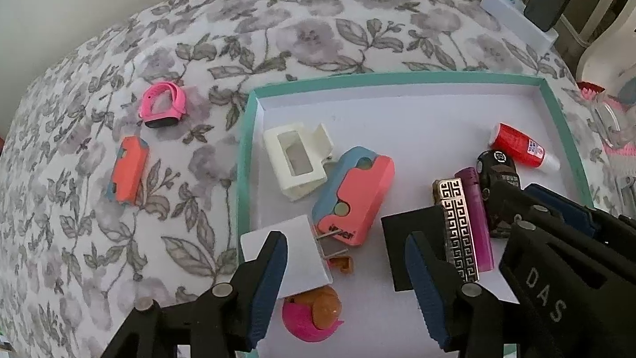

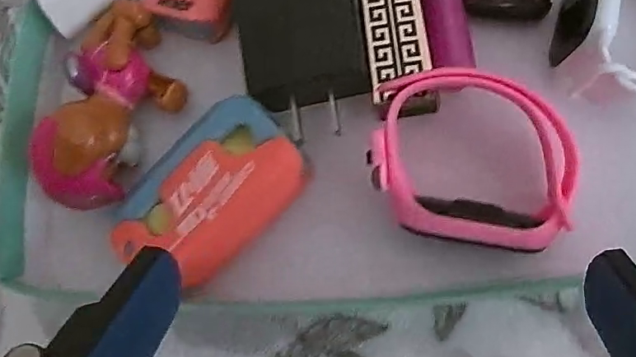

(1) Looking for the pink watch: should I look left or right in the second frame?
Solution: right
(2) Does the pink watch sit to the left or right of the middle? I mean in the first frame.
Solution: left
